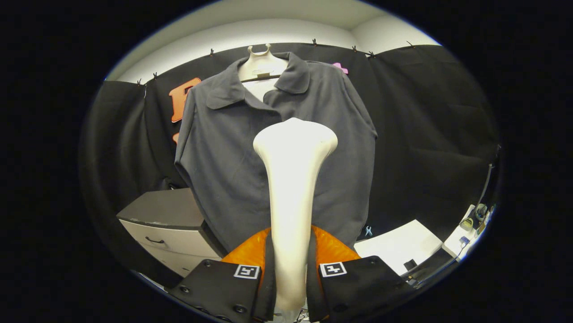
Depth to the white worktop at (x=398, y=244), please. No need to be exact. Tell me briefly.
Somewhere near 57 centimeters.

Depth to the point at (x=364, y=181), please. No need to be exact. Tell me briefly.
Somewhere near 31 centimeters.

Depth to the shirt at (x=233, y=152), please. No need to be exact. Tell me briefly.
Somewhere near 29 centimeters.

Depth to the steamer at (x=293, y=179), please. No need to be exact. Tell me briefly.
Somewhere near 13 centimeters.

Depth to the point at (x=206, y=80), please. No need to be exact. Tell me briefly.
Somewhere near 27 centimeters.

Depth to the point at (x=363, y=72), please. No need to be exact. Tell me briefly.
Somewhere near 85 centimeters.

